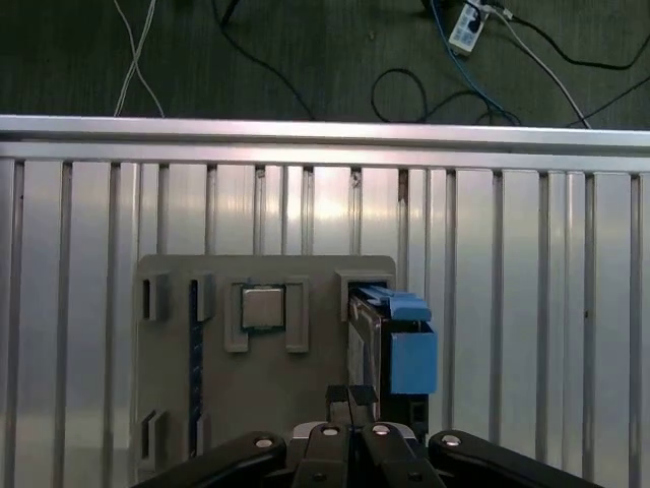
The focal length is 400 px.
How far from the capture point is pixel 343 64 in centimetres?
118.4

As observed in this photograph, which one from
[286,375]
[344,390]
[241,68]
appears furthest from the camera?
[241,68]

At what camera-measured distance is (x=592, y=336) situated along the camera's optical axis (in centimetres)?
33.9

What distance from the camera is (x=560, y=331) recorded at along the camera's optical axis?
338 mm

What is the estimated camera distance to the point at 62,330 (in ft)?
1.082

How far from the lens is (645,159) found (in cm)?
33.9

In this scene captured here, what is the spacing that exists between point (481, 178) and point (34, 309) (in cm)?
38.9

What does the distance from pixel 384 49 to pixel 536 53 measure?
0.467 metres

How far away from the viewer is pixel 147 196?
1.092 feet

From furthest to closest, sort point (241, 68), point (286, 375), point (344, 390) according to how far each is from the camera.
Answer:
1. point (241, 68)
2. point (286, 375)
3. point (344, 390)

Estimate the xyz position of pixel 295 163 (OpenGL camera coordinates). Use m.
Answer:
(-0.023, 0.071, -0.336)

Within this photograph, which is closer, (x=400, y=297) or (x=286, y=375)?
(x=400, y=297)

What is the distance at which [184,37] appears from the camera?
1180mm

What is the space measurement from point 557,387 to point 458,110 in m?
1.028

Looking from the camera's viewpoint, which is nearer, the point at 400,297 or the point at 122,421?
the point at 400,297

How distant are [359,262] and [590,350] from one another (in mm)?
213

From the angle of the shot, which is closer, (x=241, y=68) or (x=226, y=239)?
(x=226, y=239)

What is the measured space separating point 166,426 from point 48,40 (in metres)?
1.343

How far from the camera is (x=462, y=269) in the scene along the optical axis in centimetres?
33.7

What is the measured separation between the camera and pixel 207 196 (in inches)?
13.30

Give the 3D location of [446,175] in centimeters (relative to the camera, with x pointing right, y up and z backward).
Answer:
(10.4, 6.1, -33.9)

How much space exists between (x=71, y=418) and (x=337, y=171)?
0.299 m

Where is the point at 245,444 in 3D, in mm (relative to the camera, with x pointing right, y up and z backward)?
(-20, -52, -105)
